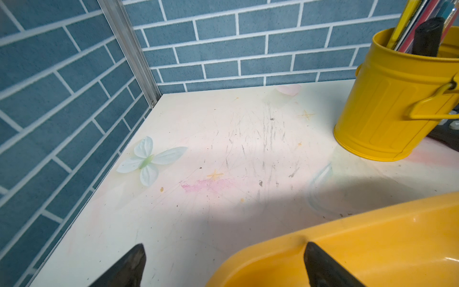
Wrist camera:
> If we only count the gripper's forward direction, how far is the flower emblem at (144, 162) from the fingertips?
approx. 6.8 inches
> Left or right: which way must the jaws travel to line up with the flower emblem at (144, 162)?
left
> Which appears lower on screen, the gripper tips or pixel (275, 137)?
the gripper tips
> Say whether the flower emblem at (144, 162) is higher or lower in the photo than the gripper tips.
higher
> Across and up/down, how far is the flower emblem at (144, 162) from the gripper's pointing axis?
left: 5.3 inches; down: 1.8 inches
